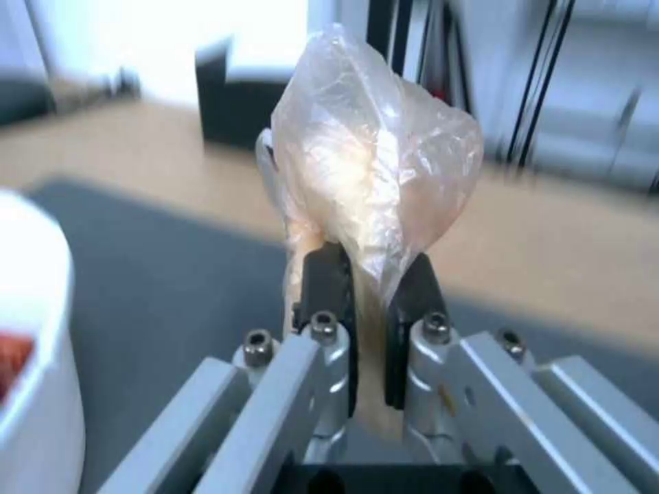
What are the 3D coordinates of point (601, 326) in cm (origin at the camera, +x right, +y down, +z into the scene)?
(31.1, 6.5, 38.1)

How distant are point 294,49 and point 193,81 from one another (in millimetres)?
205

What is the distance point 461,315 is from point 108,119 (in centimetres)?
67.3

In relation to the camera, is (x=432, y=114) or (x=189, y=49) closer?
(x=432, y=114)

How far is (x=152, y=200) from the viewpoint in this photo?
1.457ft

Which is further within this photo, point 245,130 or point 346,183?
point 245,130

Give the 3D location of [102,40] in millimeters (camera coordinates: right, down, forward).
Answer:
(-430, -298, 617)

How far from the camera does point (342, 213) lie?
4.57 inches

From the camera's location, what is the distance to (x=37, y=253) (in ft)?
0.696

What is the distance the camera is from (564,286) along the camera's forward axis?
0.427m

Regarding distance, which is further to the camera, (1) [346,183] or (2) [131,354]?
(2) [131,354]

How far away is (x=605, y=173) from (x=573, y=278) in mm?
2581

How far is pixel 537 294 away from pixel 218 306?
36.9cm

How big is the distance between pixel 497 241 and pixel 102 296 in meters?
0.488

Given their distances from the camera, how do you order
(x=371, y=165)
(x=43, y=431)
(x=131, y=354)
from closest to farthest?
(x=371, y=165) → (x=43, y=431) → (x=131, y=354)

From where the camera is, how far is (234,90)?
21.81 inches

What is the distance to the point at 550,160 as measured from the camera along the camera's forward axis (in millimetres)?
2458

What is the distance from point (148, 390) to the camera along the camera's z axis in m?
0.248

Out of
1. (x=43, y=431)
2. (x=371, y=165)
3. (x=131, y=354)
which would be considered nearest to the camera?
(x=371, y=165)

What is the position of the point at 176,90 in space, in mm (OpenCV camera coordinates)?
(-286, -223, 610)

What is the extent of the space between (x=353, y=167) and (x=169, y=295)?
0.265 metres

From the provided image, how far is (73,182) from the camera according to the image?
452 millimetres

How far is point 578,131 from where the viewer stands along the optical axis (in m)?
2.320
